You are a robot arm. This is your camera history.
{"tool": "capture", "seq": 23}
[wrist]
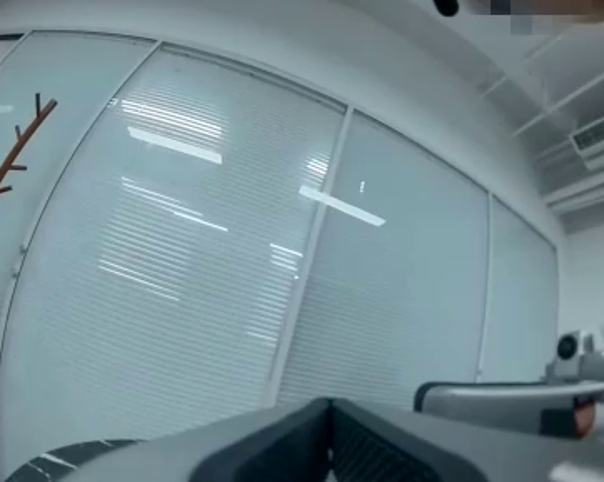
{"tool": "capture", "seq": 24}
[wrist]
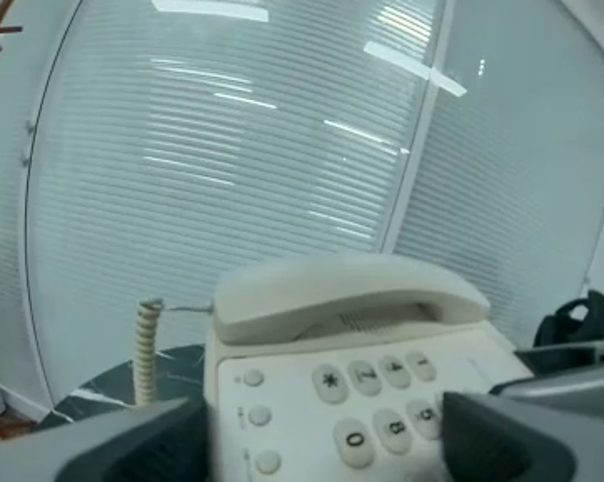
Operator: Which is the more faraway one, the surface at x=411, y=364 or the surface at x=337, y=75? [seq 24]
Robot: I'd go with the surface at x=337, y=75.
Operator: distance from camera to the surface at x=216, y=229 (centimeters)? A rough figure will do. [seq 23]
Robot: It's about 97 cm away.
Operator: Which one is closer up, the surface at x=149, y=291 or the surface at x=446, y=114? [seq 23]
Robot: The surface at x=149, y=291, I think.
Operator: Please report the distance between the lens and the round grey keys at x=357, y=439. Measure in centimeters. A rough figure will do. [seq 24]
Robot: 7 cm, roughly.
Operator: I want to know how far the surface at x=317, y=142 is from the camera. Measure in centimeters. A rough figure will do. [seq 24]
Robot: I'd estimate 64 cm.
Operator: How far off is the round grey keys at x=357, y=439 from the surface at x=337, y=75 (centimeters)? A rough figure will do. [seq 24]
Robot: About 75 cm apart.
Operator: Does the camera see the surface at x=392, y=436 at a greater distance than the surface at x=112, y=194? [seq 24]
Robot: nope
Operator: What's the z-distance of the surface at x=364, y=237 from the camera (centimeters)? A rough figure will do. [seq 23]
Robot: It's roughly 114 cm from the lens.
